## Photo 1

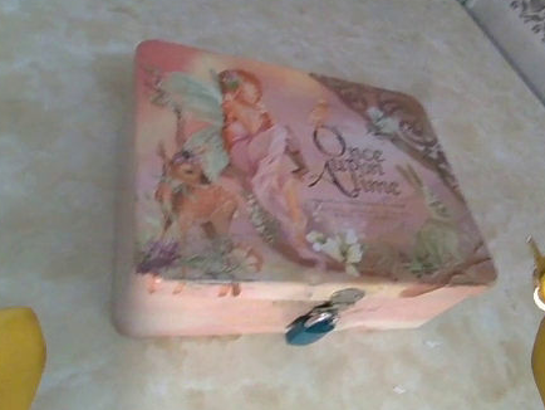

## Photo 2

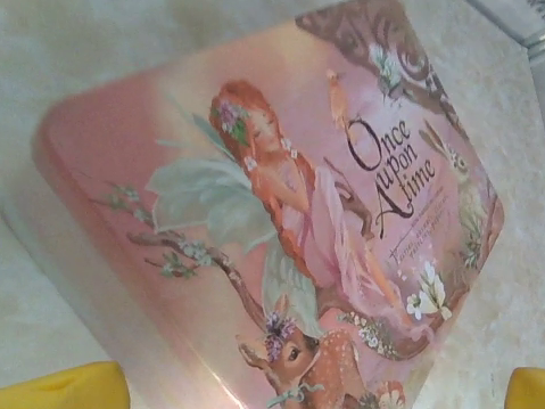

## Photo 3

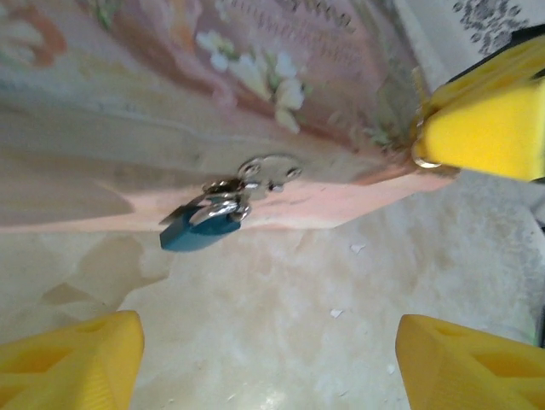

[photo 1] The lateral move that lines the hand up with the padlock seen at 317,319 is 1.8 cm to the right.
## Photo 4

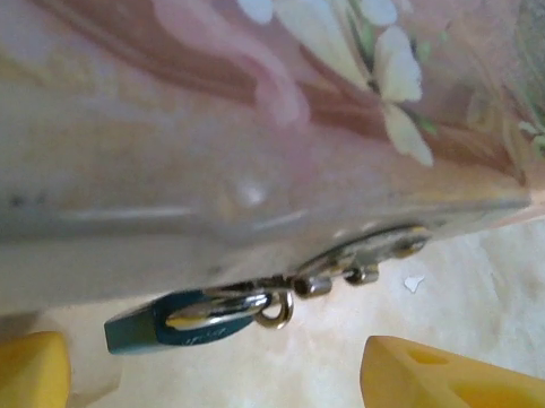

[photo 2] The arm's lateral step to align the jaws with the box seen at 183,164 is 4.6 cm to the left.
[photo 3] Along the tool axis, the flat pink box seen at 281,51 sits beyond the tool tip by 5.2 cm.
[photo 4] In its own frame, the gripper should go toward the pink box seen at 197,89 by 0.2 cm to the left and 6.3 cm up.
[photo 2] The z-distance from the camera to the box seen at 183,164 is 15.2 cm.
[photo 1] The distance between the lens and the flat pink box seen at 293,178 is 31.6 cm.
